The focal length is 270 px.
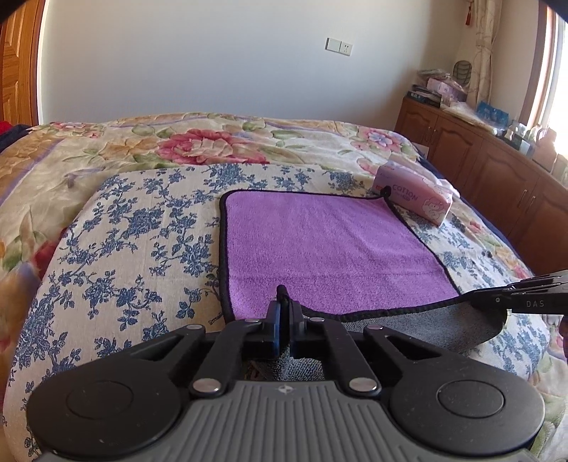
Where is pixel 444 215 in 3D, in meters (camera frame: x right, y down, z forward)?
(0.290, -0.056, 0.421)

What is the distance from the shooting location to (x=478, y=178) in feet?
3.587

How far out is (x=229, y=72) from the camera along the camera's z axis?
1272mm

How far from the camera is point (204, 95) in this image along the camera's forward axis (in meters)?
1.327

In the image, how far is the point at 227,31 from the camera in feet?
3.588

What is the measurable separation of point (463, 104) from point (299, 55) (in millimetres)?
1072

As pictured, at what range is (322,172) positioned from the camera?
504mm

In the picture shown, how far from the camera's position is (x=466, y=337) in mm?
200

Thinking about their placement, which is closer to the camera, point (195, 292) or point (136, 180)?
point (195, 292)

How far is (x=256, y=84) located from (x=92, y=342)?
5.205 feet

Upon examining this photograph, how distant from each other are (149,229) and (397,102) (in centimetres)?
192.4

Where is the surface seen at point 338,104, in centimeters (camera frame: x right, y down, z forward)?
(34.3, -93.4, 154.5)

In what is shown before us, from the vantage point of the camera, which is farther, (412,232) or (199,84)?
(199,84)

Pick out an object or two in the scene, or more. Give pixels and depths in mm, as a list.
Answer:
- purple towel [320, 249]: 307 mm
- floral quilt [199, 142]: 612 mm
- pink tissue box [415, 197]: 440 mm

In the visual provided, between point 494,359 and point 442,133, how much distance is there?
1.536 meters

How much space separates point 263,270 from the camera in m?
0.263

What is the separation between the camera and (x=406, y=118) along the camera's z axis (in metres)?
1.592

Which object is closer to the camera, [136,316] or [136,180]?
[136,316]
